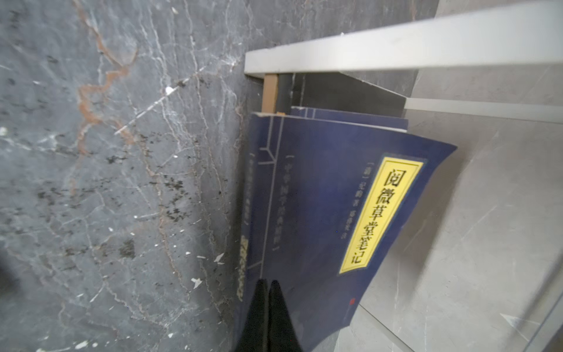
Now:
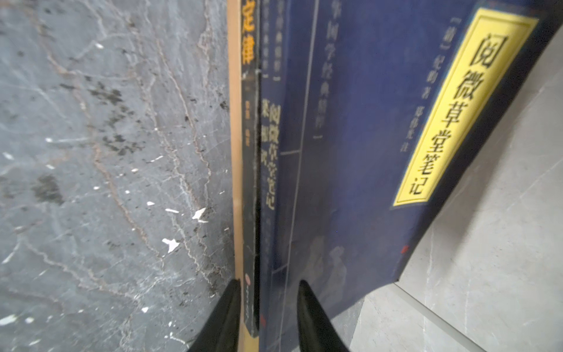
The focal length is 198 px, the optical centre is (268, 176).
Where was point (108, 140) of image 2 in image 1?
[170, 212]
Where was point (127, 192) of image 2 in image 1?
[174, 246]
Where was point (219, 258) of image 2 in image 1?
[229, 291]
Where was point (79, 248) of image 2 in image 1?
[137, 288]
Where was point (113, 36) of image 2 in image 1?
[184, 149]
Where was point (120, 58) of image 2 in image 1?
[186, 161]
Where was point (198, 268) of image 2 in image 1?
[212, 300]
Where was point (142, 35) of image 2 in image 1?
[201, 146]
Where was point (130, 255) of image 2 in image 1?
[168, 292]
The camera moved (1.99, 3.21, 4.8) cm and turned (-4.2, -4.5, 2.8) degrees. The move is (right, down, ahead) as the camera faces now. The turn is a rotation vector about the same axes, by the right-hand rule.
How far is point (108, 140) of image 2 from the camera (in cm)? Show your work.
In image 1: (170, 212)
Lens distortion: small
Corrected for the turn = (170, 212) rotated by (4.2, 4.5, -2.8) degrees = (191, 200)
Disparity in x = 191 − 108 = 83 px
Pixels from centre = 191 − 268 = -77 px
Depth = (focal length × move right − pixels from centre × move ahead) / disparity = (198 × 1.99 − (-77) × 4.8) / 83 = (394.02 − (-369.6)) / 83 = 763.62 / 83 = 9.2 cm
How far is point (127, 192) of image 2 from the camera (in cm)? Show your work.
In image 1: (174, 246)
Lens distortion: small
Corrected for the turn = (174, 246) rotated by (4.2, 4.5, -2.8) degrees = (197, 232)
Disparity in x = 197 − 127 = 70 px
Pixels from centre = 197 − 268 = -71 px
Depth = (focal length × move right − pixels from centre × move ahead) / disparity = (198 × 1.99 − (-71) × 4.8) / 70 = (394.02 − (-340.8)) / 70 = 734.82 / 70 = 10.5 cm
